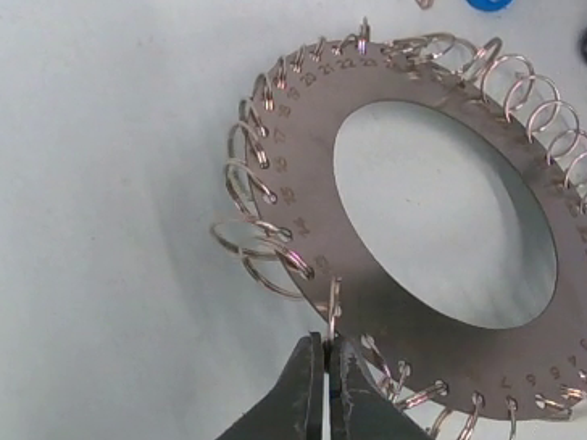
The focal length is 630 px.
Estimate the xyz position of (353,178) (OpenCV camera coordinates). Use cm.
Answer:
(2.2, -1.5, 23.0)

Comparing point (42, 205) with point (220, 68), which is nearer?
point (42, 205)

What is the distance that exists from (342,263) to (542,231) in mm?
104

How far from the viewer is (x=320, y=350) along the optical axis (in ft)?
0.453

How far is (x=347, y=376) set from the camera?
0.380ft

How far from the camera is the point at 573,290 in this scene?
20.6cm

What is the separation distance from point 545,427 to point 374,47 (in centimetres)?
15.1

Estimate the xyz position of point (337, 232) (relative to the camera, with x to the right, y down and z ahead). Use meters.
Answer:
(0.013, 0.004, 0.177)

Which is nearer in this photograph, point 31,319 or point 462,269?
point 31,319

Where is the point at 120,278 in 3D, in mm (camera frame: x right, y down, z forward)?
(-56, 19, 208)

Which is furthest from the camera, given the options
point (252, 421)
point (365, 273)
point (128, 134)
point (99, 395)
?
point (128, 134)

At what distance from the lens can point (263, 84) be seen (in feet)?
0.680

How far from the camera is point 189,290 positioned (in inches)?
8.26

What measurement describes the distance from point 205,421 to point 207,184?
0.080 meters

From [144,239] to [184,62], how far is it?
6.7 centimetres

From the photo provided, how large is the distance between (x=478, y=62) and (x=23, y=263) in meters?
0.182

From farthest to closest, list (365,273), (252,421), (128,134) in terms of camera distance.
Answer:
(128,134) → (365,273) → (252,421)

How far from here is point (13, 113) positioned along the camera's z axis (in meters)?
0.219

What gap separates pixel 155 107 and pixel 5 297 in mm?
80

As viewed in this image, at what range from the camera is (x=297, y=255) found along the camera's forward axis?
168 mm

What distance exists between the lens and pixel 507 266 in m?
0.228

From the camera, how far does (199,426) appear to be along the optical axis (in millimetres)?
197

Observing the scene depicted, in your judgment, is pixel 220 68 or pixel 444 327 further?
pixel 220 68
